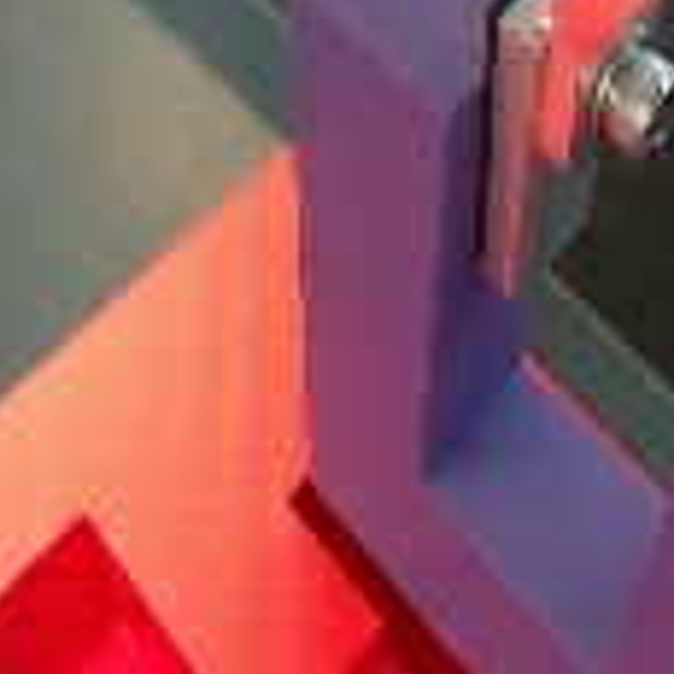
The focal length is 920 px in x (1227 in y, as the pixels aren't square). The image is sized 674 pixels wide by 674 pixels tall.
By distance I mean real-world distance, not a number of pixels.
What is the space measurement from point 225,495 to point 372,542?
0.038 metres

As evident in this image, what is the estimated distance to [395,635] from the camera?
0.202 metres

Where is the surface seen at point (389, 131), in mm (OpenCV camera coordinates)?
(8, -21, 128)

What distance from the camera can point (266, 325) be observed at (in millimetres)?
231

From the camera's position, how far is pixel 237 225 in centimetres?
24.6

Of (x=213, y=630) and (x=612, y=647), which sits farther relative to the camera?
(x=213, y=630)

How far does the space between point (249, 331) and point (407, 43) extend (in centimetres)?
11.6

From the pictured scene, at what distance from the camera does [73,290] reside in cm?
30.4

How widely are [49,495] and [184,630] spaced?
0.134 feet

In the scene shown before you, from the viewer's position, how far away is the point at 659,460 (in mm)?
272

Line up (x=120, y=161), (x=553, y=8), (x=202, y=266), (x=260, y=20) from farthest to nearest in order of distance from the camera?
(x=260, y=20)
(x=120, y=161)
(x=202, y=266)
(x=553, y=8)

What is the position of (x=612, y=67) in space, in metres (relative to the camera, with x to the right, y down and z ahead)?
(0.033, -0.025, 0.109)

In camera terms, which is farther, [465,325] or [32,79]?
[32,79]

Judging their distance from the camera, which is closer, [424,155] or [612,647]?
[424,155]

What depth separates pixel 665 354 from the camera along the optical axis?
0.282 meters

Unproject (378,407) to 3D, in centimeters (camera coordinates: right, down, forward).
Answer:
(0.8, 1.0, 16.6)

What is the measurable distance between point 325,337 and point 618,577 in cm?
6.1

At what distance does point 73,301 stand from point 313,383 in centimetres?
14.7

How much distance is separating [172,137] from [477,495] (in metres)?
0.202

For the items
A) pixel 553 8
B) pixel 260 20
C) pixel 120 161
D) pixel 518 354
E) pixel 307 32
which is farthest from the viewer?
pixel 260 20

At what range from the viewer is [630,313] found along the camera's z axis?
0.288 metres

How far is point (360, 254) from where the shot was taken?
147mm

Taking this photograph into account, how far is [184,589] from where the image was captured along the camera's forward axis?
200mm
